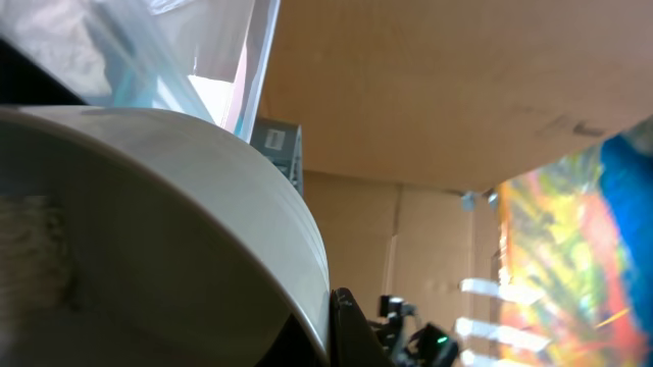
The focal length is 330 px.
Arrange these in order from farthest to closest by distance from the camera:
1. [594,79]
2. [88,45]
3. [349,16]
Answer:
1. [594,79]
2. [349,16]
3. [88,45]

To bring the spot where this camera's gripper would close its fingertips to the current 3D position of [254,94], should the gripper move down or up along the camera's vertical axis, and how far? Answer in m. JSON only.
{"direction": "up", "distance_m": 0.090}

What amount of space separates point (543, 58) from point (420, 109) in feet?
0.81

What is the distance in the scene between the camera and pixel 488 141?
83.5 cm

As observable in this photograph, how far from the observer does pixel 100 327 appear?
4.57 inches

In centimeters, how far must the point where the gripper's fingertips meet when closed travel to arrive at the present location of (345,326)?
2.8

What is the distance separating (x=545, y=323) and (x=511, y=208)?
470 millimetres

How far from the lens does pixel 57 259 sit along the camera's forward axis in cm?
10.8

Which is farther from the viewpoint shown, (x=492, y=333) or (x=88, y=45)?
(x=492, y=333)

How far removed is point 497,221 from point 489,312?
34.7cm

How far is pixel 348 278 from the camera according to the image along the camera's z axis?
116.2cm

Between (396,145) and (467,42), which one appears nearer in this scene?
(467,42)

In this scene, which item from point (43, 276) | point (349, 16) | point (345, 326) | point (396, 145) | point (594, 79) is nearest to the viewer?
point (345, 326)

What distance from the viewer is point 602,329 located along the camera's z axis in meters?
1.35

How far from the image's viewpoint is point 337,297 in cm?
8.3

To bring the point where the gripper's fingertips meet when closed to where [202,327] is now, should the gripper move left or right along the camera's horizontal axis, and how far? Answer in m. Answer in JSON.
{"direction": "left", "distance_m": 0.048}

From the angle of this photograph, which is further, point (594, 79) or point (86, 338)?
point (594, 79)

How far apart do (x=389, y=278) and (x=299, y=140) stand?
2.665 feet

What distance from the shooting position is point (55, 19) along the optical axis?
0.14 meters

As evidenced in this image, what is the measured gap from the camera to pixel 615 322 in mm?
1369

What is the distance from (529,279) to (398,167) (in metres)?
0.77

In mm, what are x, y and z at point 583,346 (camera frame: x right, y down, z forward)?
(1027, 650, 1318)

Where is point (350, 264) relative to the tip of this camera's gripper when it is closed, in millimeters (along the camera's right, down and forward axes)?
(82, 250, 1080)

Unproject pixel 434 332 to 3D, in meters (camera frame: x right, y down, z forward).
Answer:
(0.197, 0.275, 0.610)

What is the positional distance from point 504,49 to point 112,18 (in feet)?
1.80

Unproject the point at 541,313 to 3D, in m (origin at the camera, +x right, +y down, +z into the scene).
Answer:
(0.852, 0.515, 1.308)

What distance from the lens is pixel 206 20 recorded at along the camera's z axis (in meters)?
0.21
